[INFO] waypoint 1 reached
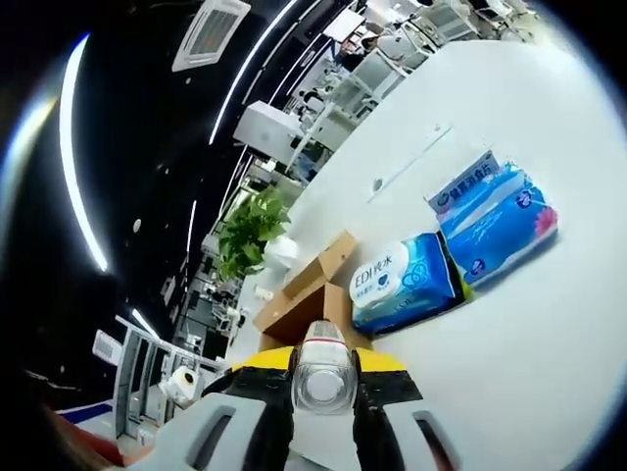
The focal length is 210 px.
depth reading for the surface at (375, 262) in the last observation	0.27 m
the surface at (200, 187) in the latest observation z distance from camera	4.18 m
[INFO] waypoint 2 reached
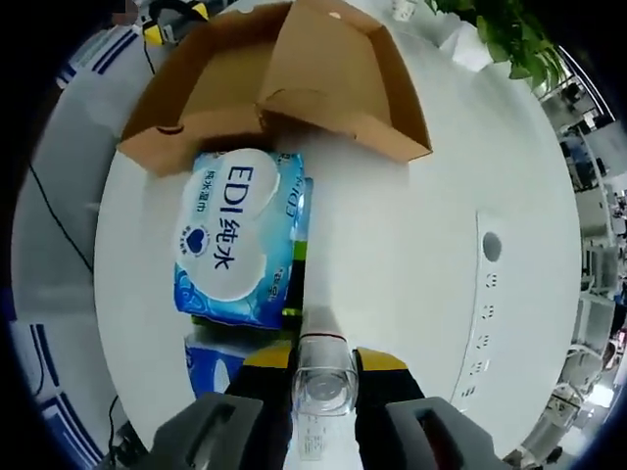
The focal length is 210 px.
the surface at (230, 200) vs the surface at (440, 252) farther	The surface at (440, 252)
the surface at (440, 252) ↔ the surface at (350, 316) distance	0.12 m
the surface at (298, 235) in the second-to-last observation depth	0.90 m
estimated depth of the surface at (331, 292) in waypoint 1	0.31 m
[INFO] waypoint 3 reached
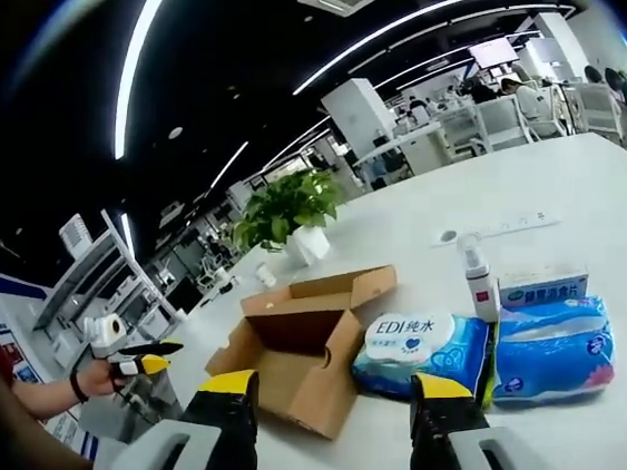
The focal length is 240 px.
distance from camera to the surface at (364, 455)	0.16 m
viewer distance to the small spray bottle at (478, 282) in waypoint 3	0.20 m
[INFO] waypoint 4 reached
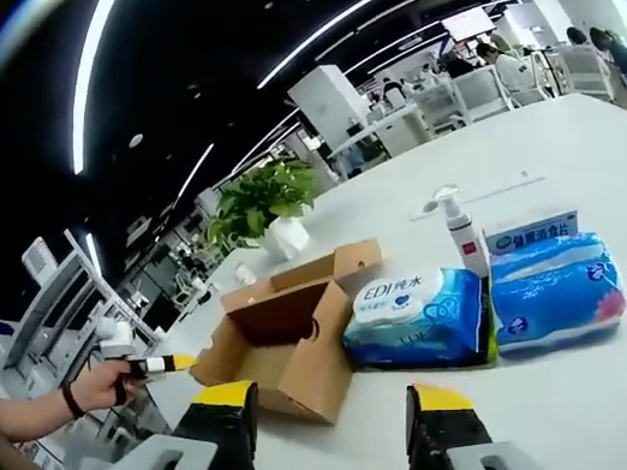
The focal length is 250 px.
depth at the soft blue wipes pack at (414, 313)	0.20 m
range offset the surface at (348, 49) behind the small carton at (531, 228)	4.57 m
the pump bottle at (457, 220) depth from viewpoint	0.23 m
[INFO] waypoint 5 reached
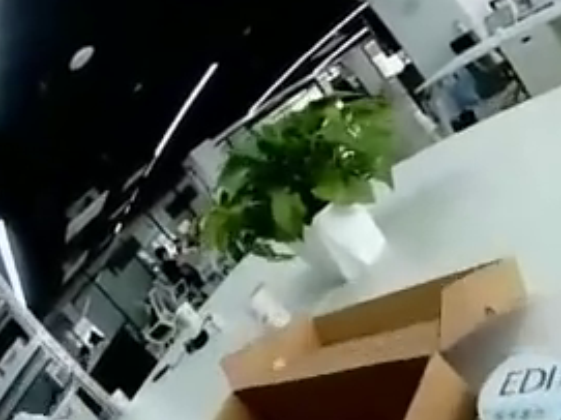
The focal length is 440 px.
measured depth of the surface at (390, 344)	0.43 m
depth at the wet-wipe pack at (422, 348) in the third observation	0.18 m
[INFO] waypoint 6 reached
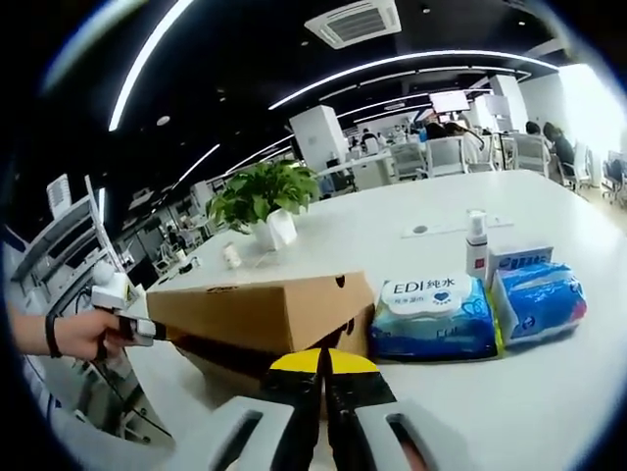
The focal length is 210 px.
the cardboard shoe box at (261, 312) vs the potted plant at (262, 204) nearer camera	The cardboard shoe box
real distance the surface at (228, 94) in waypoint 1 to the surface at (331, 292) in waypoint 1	4.35 m
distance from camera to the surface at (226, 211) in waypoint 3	6.12 m
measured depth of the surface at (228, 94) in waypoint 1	2.76 m
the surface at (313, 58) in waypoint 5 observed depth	6.08 m
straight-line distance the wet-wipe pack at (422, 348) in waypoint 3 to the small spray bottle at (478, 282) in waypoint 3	0.10 m
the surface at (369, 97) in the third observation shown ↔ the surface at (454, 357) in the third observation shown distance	5.78 m
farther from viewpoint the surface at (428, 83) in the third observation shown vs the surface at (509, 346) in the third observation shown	The surface at (428, 83) in the third observation shown
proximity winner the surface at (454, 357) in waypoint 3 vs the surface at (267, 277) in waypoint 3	The surface at (454, 357) in waypoint 3
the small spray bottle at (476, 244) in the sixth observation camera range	0.21 m
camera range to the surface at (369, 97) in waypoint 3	4.73 m
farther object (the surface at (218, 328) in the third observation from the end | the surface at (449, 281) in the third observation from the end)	The surface at (218, 328) in the third observation from the end
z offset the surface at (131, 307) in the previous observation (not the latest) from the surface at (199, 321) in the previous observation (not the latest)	4.27 m
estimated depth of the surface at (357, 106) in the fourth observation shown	5.03 m
